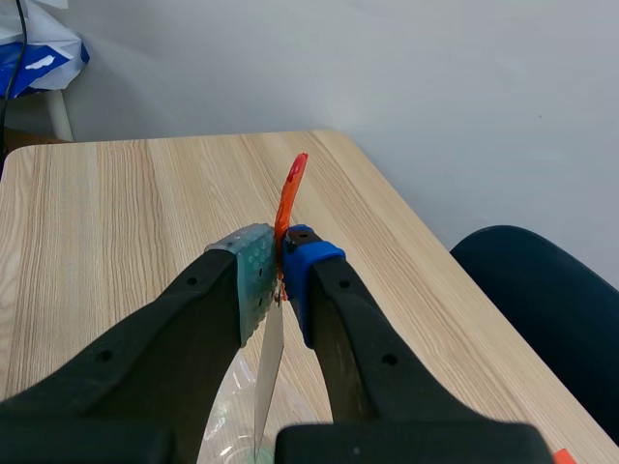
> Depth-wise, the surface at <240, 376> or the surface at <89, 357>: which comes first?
surface at <89, 357>
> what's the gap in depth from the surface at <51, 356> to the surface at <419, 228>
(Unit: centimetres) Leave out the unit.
25.7
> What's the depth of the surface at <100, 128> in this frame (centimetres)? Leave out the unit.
88.6
